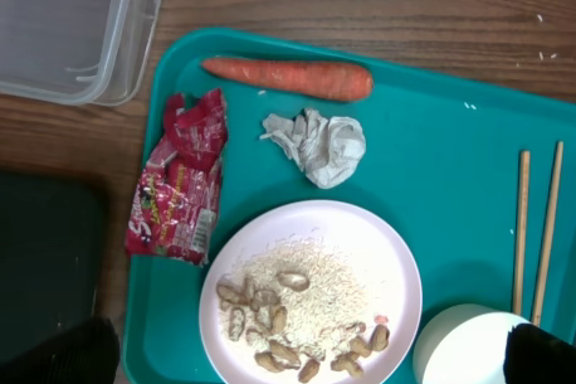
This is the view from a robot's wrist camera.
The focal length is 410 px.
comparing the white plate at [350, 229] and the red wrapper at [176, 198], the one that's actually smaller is the red wrapper.
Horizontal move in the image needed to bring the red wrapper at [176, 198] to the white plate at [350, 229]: right.
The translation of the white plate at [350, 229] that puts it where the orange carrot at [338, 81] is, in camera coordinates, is 12 millimetres to the left, 114 millimetres up and 37 millimetres back.
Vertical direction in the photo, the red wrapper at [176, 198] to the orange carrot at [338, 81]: up.
